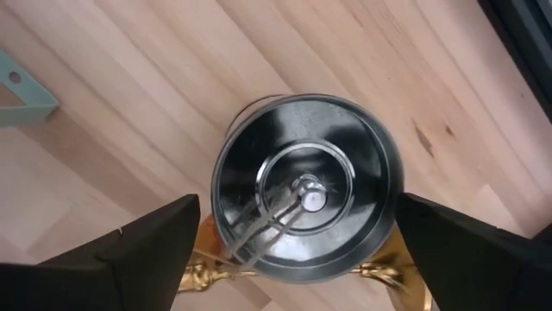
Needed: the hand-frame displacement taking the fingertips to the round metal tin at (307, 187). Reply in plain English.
To bring the fingertips to the round metal tin at (307, 187), the gripper must move 2 millimeters to the right, 9 millimeters up and 2 millimeters back.
